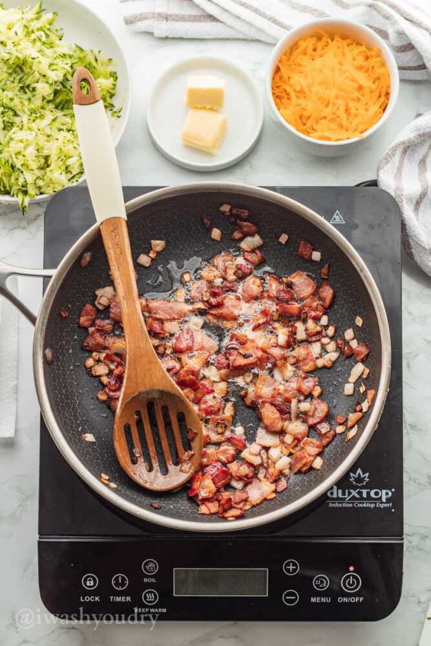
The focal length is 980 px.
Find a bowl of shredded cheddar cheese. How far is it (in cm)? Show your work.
Location: (331, 85)
Edge pixels: (309, 151), (353, 22)
Size in the image = √((353 - 309)² + (151 - 22)²) = 136 px
Physical size ≈ 11.1 cm
Depth = focal length × physical size / size in the image = 980 × 11.1 / 136 = 80.0 cm
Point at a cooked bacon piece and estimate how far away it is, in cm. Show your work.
Location: (167, 309)
Edge pixels: (147, 306), (187, 312)
Size in the image = √((187 - 147)² + (312 - 306)²) = 40 px
Physical size ≈ 3.2 cm
Depth = focal length × physical size / size in the image = 980 × 3.2 / 40 = 78.4 cm
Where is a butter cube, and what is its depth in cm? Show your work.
Location: (204, 130)
Edge pixels: (189, 110), (219, 148)
Size in the image = √((219 - 189)² + (148 - 110)²) = 48 px
Physical size ≈ 4.0 cm
Depth = focal length × physical size / size in the image = 980 × 4.0 / 48 = 81.7 cm
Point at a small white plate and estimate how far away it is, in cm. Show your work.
Location: (176, 113)
Edge pixels: (147, 113), (263, 113)
Size in the image = 263 - 147 = 116 px
Physical size ≈ 9.7 cm
Depth = focal length × physical size / size in the image = 980 × 9.7 / 116 = 81.9 cm
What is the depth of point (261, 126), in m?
0.811
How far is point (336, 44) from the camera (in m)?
0.801
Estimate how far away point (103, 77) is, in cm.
80.7
